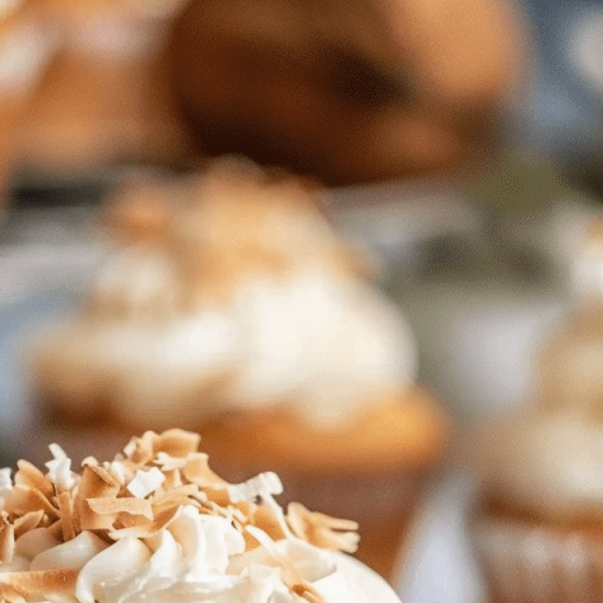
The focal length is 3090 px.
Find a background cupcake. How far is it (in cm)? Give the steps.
Position in the image: (250, 349)
Edges: (108, 255), (430, 471)
Span in the image = √((430 - 108)² + (471 - 255)²) = 388 px
Physical span ≈ 7.1 cm
Distance = focal length · physical span / span in the image = 3090 · 7.1 / 388 = 56.5 cm
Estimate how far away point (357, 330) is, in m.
0.57
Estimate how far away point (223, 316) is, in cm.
55.5
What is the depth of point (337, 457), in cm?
55.8
